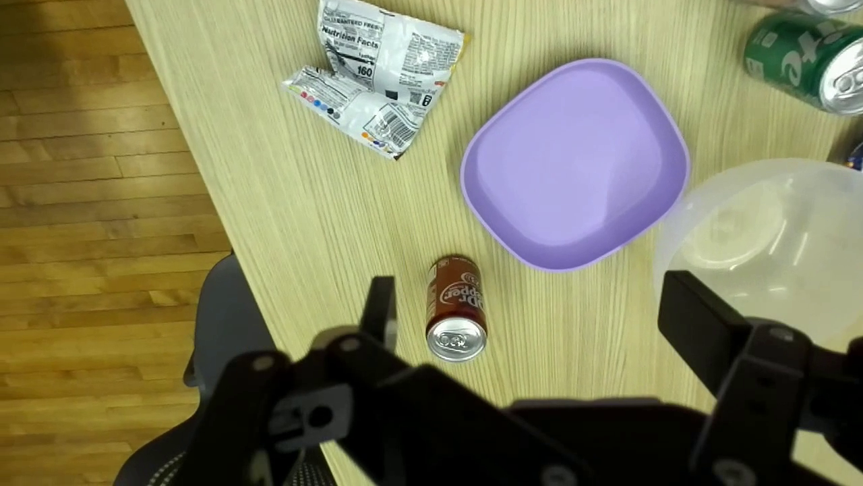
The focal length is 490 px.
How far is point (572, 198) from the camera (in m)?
0.483
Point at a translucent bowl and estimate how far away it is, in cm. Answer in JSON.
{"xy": [762, 250], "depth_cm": 51.4}
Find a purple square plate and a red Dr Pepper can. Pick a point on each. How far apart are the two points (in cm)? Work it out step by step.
Purple square plate: at (576, 166), depth ≈ 46.7 cm
Red Dr Pepper can: at (456, 308), depth ≈ 44.2 cm
Gap across the image ≈ 17.4 cm
Depth gap = 46.7 - 44.2 = 2.5 cm
Distance = √(gap across the image² + depth gap²) = √(17.4² + 2.5²) = 17.6 cm
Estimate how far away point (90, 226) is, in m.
1.337
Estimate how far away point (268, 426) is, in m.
0.093
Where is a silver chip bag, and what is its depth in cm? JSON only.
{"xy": [383, 74], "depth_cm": 40.5}
